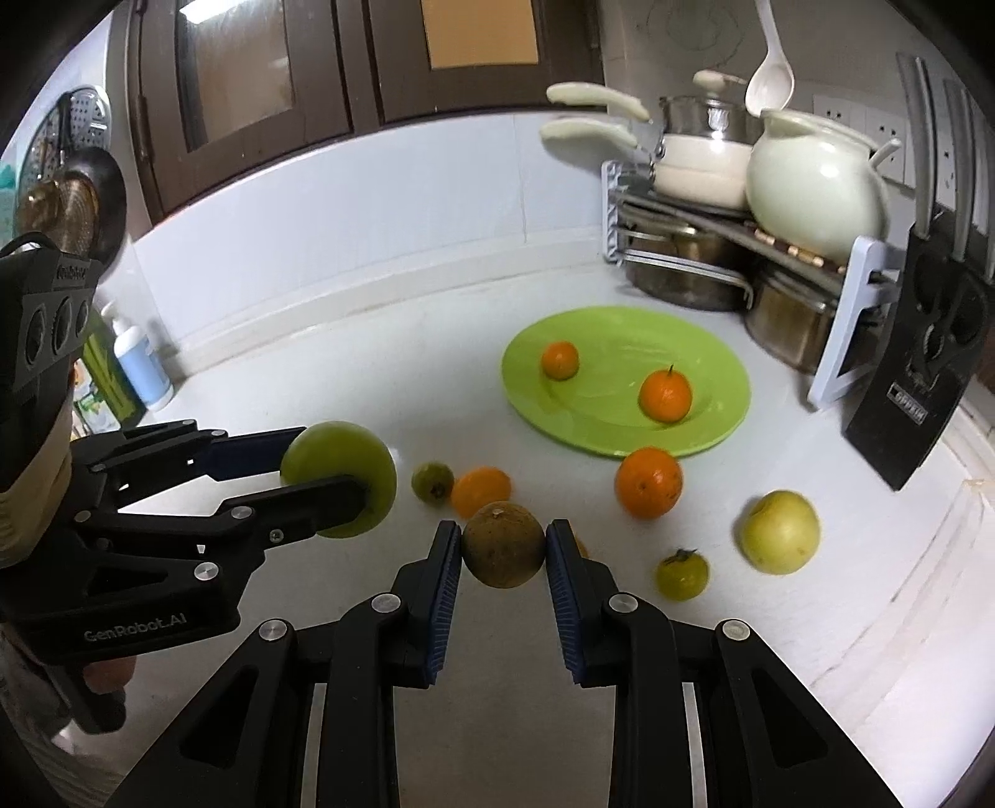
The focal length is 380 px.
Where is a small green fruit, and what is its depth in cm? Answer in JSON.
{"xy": [433, 478], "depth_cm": 24.1}
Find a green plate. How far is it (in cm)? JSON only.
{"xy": [592, 411], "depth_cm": 30.0}
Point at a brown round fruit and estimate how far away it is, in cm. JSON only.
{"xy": [502, 545], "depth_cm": 11.0}
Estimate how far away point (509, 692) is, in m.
0.16
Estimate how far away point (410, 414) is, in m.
0.33
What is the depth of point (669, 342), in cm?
35.9
